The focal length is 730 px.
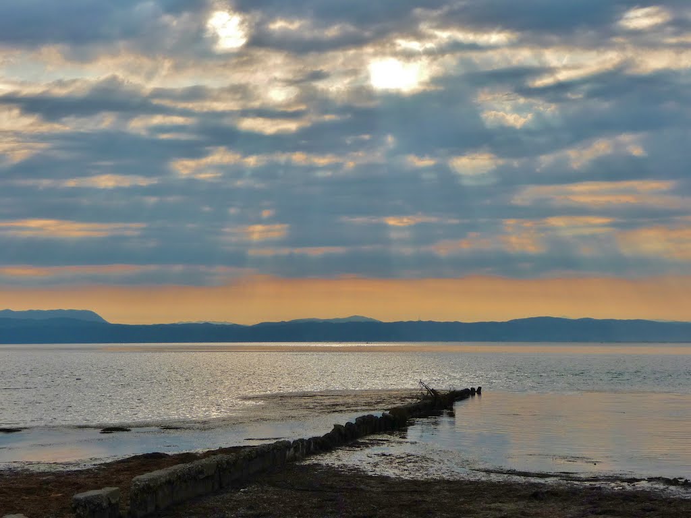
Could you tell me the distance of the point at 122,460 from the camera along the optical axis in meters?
28.0

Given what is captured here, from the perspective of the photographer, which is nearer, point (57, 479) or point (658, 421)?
point (57, 479)

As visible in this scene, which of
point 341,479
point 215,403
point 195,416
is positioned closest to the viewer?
point 341,479

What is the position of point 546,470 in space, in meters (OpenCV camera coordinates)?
(6.78, 7.14, 24.69)

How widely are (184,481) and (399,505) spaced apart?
18.4 ft

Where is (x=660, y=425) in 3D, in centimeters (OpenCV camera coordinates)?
(1703, 902, 3947)

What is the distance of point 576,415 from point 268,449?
27748 mm

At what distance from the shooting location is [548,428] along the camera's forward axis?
38.1 m

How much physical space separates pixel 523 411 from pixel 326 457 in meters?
25.0

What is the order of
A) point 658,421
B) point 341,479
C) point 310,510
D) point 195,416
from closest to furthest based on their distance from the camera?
point 310,510 < point 341,479 < point 658,421 < point 195,416

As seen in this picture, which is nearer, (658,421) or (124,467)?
(124,467)

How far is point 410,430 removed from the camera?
3825 centimetres

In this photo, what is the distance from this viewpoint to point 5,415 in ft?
172

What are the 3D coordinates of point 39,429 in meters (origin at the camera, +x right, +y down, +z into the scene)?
(-17.81, 9.95, 42.53)

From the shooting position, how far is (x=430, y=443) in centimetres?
3250

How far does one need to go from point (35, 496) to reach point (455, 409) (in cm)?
3688

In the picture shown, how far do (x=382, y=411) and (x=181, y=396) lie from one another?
2896cm

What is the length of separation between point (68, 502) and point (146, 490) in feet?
10.7

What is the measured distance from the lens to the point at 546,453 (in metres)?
28.9

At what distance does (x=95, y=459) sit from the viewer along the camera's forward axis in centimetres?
2955

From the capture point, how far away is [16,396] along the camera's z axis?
233 feet

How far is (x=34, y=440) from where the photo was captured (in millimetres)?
37594

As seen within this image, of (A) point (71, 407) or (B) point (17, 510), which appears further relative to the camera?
(A) point (71, 407)
